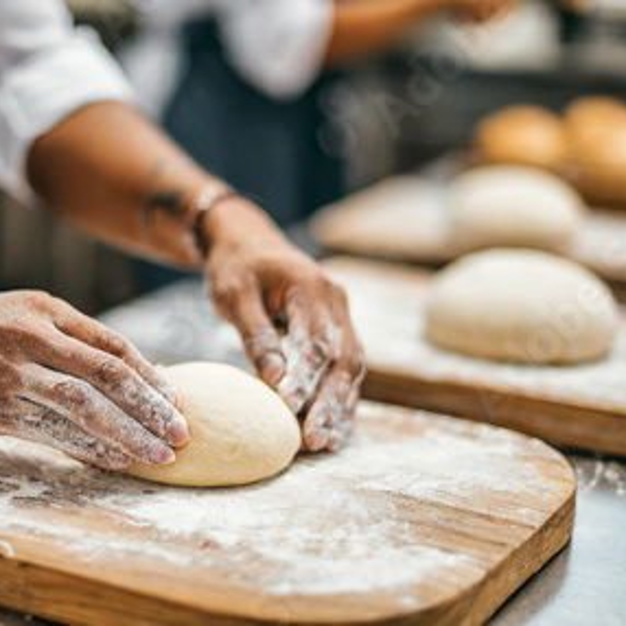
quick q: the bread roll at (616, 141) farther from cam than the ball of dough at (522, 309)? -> Yes.
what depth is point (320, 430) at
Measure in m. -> 0.952 metres.
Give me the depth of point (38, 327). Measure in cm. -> 87.2 centimetres.
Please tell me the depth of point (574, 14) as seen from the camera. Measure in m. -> 1.923 metres.
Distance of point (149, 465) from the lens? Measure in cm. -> 89.4 centimetres.
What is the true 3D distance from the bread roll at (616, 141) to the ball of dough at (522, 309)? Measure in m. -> 0.580 metres.
